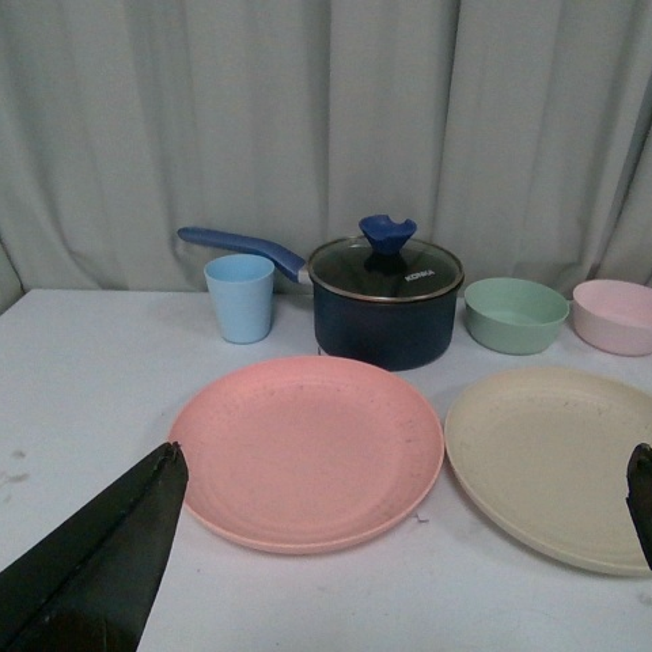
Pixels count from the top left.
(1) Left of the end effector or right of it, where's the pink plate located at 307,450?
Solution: left
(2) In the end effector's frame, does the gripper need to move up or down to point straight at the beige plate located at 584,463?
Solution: down
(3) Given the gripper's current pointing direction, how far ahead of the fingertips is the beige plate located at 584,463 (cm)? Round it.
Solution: 26
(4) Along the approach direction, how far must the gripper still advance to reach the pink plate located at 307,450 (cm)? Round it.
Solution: 27
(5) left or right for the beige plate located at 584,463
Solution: right
